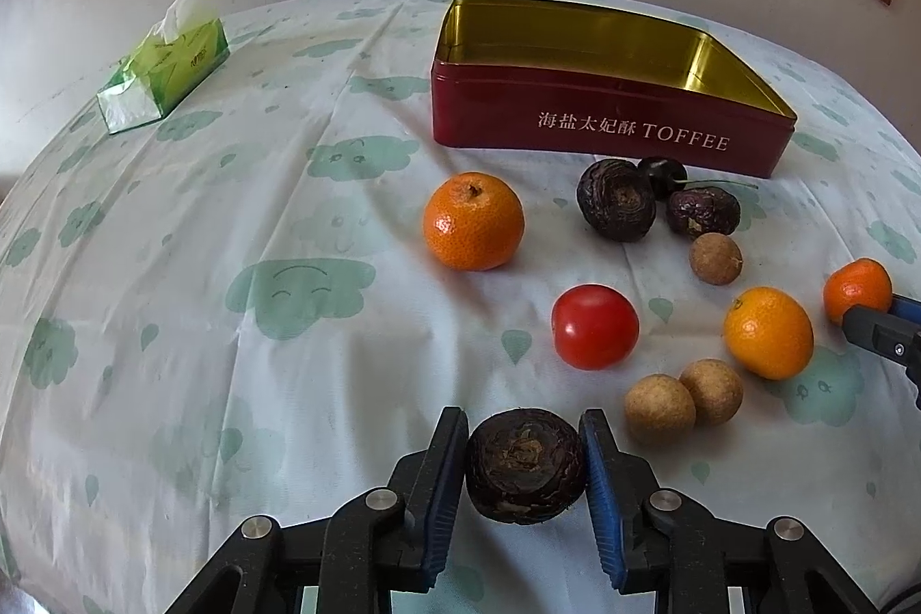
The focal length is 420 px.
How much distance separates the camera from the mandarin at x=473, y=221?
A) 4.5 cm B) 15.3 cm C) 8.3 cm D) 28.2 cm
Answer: B) 15.3 cm
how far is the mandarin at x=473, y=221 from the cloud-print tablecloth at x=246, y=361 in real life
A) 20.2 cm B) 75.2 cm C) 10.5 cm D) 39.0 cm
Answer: C) 10.5 cm
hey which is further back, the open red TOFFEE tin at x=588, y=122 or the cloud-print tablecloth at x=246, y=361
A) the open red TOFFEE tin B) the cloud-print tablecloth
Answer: A) the open red TOFFEE tin
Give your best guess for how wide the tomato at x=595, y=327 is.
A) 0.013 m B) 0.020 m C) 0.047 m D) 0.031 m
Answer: D) 0.031 m
